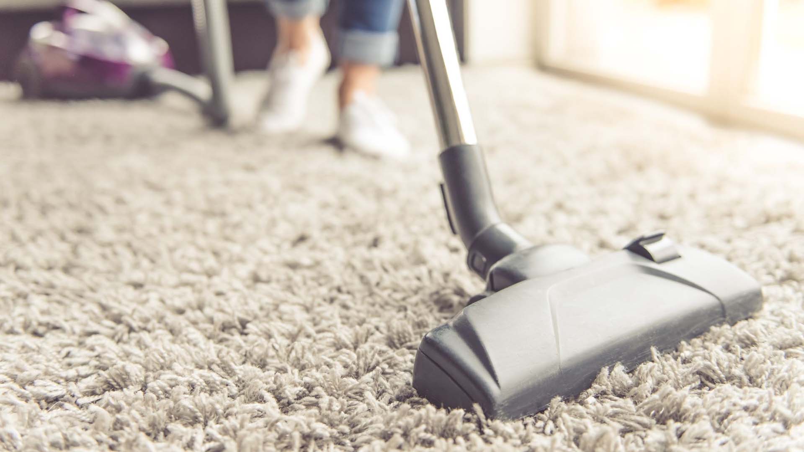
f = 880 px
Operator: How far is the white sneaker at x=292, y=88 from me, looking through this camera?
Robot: 169.0 centimetres
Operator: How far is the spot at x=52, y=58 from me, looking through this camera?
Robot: 194.4 centimetres
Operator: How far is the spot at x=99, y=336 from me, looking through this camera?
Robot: 93.4 centimetres
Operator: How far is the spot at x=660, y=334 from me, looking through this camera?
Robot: 85.1 centimetres
